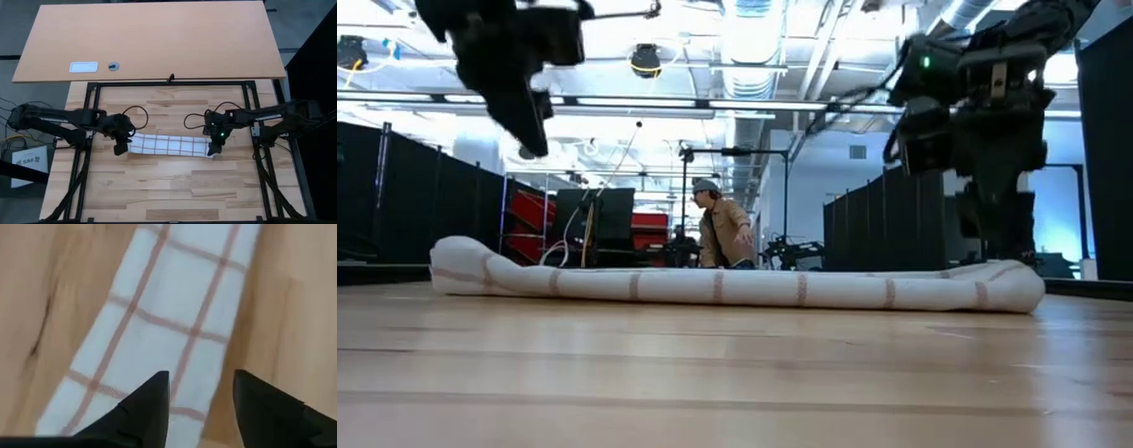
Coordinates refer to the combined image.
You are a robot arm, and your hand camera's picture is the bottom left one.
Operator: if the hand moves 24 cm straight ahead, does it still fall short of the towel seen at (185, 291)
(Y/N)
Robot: N
